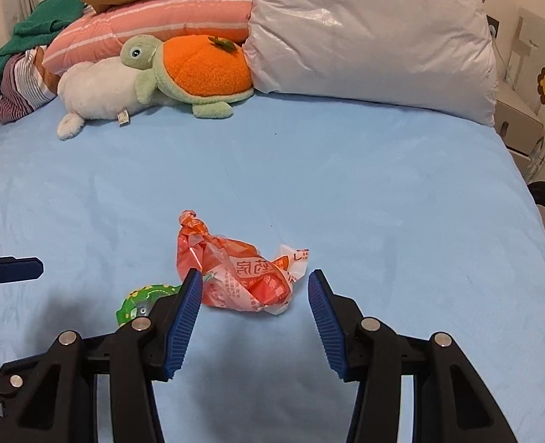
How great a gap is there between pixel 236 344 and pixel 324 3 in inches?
16.81

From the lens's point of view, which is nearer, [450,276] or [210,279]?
[210,279]

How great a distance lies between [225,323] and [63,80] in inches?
23.34

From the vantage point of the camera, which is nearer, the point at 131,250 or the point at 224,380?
the point at 224,380

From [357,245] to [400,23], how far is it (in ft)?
1.07

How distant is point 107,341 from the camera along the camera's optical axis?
2.72 inches

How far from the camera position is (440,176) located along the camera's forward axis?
0.920 feet

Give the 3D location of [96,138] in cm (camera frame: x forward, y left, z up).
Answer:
(34.4, 29.6, 13.8)

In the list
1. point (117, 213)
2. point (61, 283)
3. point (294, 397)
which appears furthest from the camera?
point (117, 213)

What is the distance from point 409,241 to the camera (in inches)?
9.06

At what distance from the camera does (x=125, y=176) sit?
0.29m

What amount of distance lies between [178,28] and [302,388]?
533 mm

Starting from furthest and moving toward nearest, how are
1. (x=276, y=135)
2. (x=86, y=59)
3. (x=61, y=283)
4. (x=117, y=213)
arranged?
(x=86, y=59), (x=276, y=135), (x=117, y=213), (x=61, y=283)

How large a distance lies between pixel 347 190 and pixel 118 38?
0.52 m

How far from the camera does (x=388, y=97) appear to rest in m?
0.35

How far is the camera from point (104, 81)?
324 mm

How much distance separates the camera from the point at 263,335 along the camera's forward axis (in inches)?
7.35

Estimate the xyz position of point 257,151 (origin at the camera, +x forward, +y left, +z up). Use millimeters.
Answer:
(304, 17, 84)

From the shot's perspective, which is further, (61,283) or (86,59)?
(86,59)

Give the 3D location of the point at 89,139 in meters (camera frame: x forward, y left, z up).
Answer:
(0.344, 0.313, 0.139)

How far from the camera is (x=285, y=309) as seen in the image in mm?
197

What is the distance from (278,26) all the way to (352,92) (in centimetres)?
15.4

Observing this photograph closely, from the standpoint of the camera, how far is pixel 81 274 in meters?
0.21
